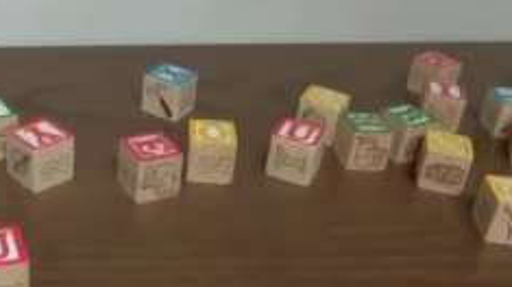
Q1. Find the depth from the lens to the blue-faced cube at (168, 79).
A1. The camera is 50.8 centimeters from the blue-faced cube at (168, 79).

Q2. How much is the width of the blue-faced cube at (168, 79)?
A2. Just about 4.0 centimeters.

